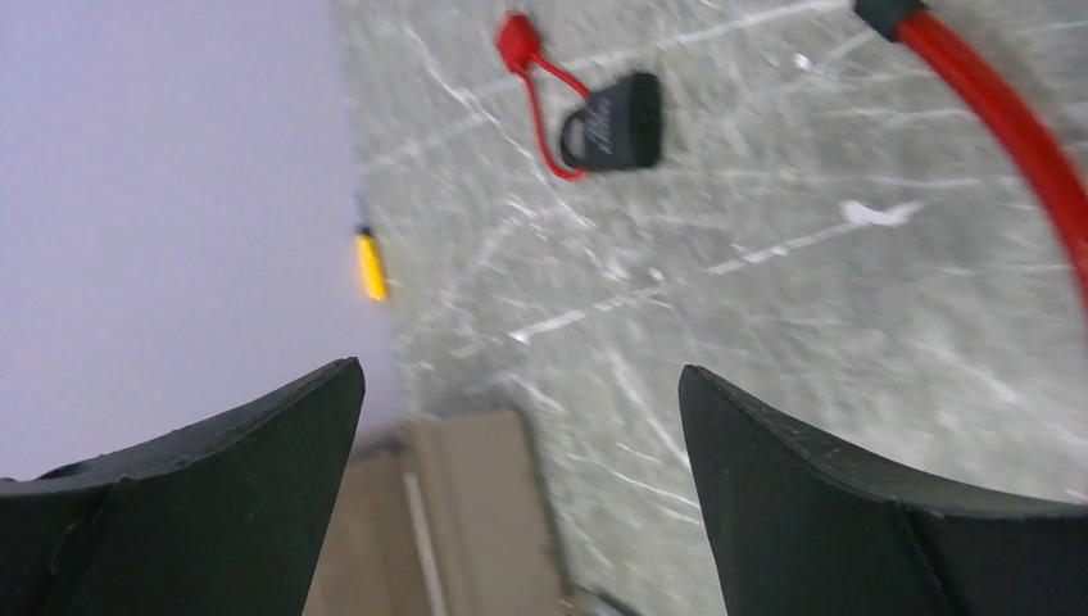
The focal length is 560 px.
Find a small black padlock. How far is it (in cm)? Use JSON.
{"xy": [617, 146], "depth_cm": 33.6}
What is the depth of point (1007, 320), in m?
0.218
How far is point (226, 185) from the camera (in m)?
0.643
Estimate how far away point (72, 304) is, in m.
0.538
